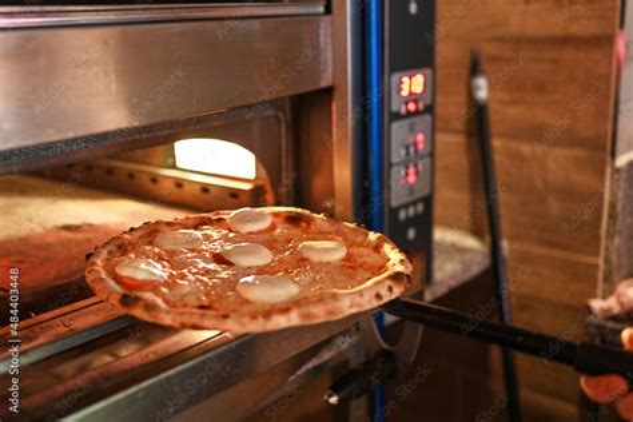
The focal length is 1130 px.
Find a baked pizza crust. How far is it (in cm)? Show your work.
Pixel: (259, 317)
Opposite edges: (86, 279), (403, 290)
Apparent size = √((403 - 86)² + (290 - 279)²) = 317 px
Actual size ≈ 29.7 cm
Distance from the camera = focal length × actual size / apparent size = 1130 × 29.7 / 317 = 105.9 cm
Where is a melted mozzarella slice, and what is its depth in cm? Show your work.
Pixel: (267, 289)
Opposite edges: (235, 287), (299, 289)
Apparent size = √((299 - 235)² + (289 - 287)²) = 64 px
Actual size ≈ 6.2 cm
Distance from the camera = focal length × actual size / apparent size = 1130 × 6.2 / 64 = 109.5 cm
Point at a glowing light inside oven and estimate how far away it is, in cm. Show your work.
Pixel: (215, 158)
Opposite edges: (174, 148), (255, 166)
Apparent size = √((255 - 174)² + (166 - 148)²) = 83 px
Actual size ≈ 10.1 cm
Distance from the camera = focal length × actual size / apparent size = 1130 × 10.1 / 83 = 137.5 cm
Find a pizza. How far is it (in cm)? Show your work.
Pixel: (249, 269)
Opposite edges: (86, 271), (409, 269)
Apparent size = √((409 - 86)² + (271 - 269)²) = 323 px
Actual size ≈ 32.7 cm
Distance from the camera = focal length × actual size / apparent size = 1130 × 32.7 / 323 = 114.4 cm
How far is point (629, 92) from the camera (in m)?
1.733
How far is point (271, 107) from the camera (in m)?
1.345
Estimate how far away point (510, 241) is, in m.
1.901
